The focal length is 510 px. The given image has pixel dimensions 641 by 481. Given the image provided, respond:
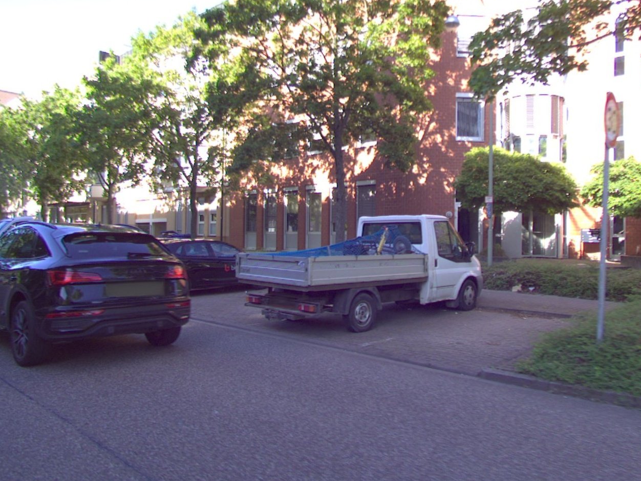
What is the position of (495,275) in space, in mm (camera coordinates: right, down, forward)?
(4630, 895, 13164)

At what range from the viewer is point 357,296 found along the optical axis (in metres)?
8.12

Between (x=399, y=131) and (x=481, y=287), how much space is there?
6444mm

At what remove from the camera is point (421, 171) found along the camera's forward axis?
2127cm

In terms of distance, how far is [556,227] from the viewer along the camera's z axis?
21394 mm

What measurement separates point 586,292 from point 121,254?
1025 cm

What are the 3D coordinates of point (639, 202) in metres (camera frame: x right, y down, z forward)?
(10.46, -1.22, 15.96)

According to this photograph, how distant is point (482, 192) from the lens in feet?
53.2

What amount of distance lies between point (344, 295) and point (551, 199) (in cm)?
1037

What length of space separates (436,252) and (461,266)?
34.5 inches

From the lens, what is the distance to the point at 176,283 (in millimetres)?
5755

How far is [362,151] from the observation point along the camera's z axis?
23.4 meters

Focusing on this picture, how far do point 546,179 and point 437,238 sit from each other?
7.62 meters

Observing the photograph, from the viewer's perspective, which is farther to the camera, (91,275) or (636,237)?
(636,237)

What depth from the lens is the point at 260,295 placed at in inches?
341

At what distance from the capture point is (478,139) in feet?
69.3

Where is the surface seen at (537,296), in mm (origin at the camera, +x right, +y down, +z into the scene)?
(4824, 1207, 11048)

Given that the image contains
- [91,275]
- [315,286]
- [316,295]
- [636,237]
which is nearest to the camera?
[91,275]

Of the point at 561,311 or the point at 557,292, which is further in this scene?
the point at 557,292

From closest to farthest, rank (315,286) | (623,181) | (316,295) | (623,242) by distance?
(315,286)
(316,295)
(623,181)
(623,242)

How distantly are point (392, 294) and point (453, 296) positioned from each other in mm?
1380

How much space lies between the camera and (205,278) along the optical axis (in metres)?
5.96

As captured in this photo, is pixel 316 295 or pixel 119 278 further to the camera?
pixel 316 295
